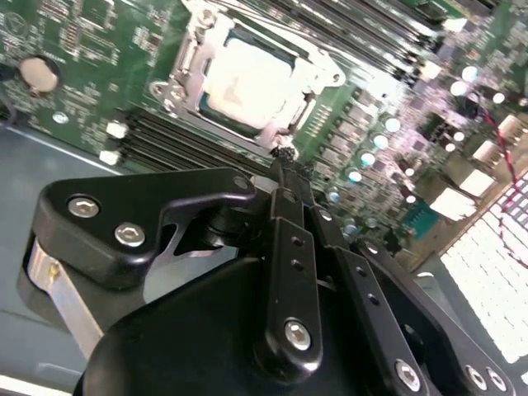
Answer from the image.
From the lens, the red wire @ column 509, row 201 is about 18.8 cm away.
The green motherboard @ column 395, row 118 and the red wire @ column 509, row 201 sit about 8.1 cm from each other.
